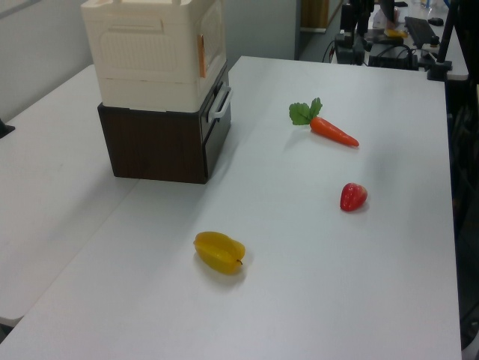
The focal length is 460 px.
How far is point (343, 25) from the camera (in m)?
1.10
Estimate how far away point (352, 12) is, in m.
1.07
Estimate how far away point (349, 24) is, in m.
1.09
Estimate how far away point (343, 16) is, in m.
1.09
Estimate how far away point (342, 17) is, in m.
1.09
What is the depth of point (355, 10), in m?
1.10
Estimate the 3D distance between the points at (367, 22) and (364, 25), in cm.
1.3
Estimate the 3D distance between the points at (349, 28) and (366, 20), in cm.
12.0
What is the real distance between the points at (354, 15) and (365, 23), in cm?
8.4
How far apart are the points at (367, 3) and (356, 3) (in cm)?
4.7
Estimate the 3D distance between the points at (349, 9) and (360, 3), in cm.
5.2
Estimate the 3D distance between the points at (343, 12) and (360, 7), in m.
0.05
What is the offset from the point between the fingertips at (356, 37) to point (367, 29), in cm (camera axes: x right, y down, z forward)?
3.2, -2.7, 1.7
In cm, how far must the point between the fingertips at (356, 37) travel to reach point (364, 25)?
4.6
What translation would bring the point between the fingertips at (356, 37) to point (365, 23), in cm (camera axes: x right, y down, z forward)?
2.6, -4.0, 1.0
